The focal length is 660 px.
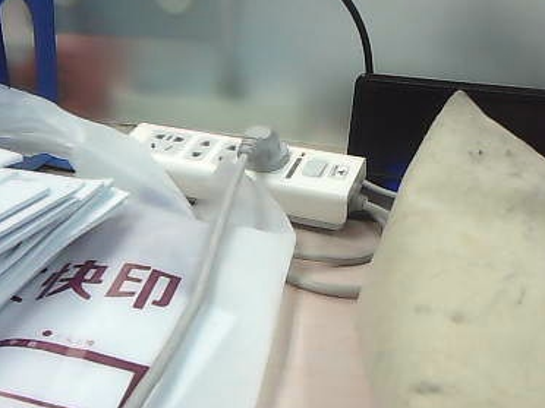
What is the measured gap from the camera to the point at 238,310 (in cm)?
37.5

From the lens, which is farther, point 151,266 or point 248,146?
point 248,146

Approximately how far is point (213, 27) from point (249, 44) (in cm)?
3.9

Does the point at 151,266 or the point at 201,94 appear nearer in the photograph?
the point at 151,266

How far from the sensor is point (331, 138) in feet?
2.219

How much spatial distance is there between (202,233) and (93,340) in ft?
0.379

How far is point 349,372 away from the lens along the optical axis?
360 millimetres

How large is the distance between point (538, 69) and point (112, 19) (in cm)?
41.1

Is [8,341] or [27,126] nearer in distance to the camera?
[8,341]

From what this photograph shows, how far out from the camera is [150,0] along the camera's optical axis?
64.6 centimetres

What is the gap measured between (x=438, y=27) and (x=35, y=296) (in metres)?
0.431

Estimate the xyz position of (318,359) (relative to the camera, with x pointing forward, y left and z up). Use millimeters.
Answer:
(369, -26, -86)

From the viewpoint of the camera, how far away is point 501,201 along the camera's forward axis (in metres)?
0.379

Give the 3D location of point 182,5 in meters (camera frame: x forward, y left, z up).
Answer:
(0.642, 0.086, 0.192)

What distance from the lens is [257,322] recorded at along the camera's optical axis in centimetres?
36.9

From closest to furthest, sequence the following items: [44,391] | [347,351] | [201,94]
[44,391]
[347,351]
[201,94]

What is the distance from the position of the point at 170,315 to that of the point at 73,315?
0.161ft

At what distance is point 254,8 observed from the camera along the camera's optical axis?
0.631m

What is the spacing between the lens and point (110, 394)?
0.303 metres

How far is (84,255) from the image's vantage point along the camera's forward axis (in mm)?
395

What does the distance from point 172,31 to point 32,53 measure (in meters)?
0.131

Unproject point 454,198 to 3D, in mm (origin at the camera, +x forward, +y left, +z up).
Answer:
(383, -106, 3)

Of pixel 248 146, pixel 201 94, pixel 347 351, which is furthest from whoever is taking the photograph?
pixel 201 94
